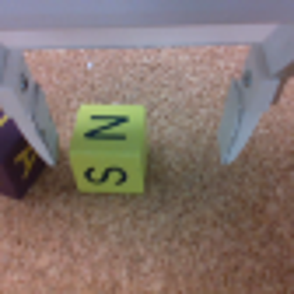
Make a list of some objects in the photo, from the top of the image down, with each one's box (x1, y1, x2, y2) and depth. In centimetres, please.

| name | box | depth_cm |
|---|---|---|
| yellow-green letter cube | [70, 105, 147, 192] | 17.7 |
| dark purple letter cube | [0, 112, 46, 200] | 18.4 |

